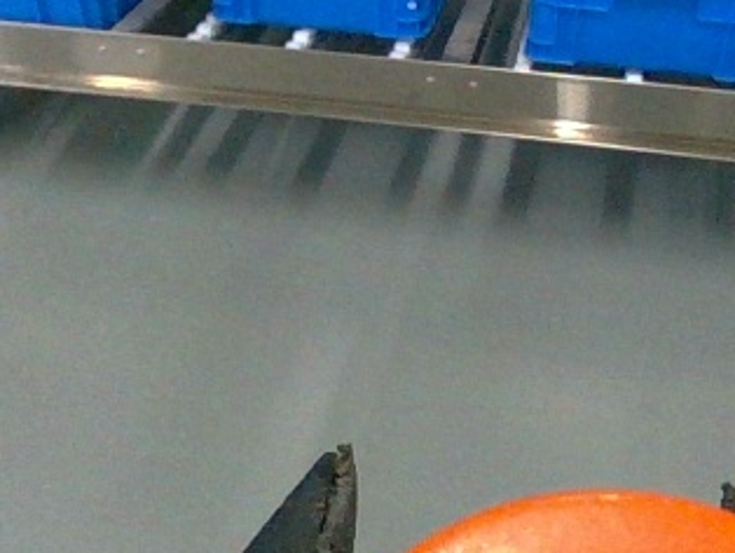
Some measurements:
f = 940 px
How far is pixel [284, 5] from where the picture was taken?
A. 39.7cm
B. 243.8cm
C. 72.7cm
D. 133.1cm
D
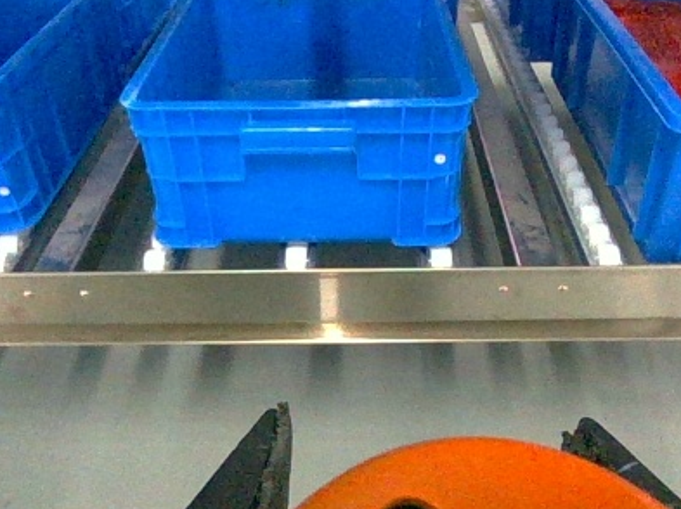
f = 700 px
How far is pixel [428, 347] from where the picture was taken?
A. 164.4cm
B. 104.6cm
B
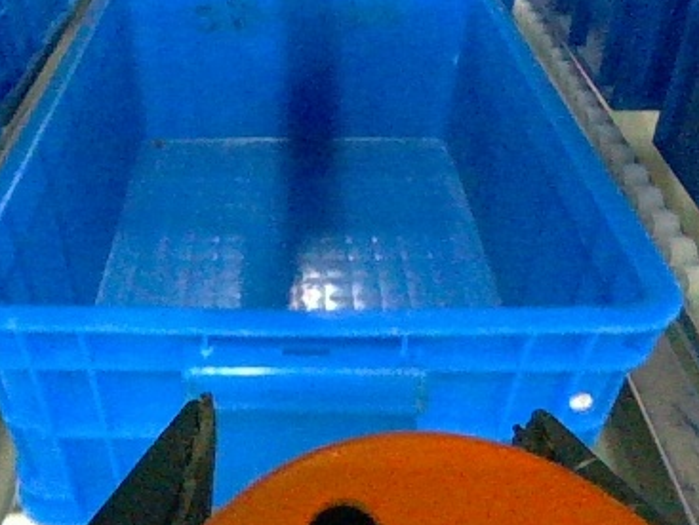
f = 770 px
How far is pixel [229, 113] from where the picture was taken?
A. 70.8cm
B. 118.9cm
A
